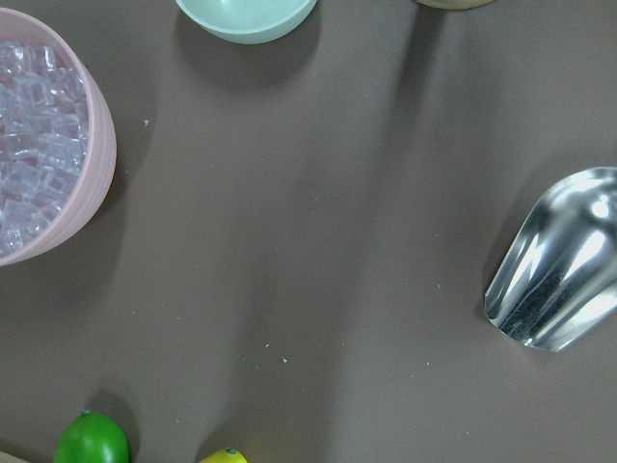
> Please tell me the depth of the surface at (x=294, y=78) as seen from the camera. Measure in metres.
0.399 m.
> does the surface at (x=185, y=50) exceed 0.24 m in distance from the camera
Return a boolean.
True
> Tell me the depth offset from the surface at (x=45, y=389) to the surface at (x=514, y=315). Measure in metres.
-0.053 m.
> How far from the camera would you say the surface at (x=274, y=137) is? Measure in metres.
0.396 m.
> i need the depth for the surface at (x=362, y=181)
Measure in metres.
0.384 m.
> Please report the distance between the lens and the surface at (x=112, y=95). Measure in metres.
0.417 m.
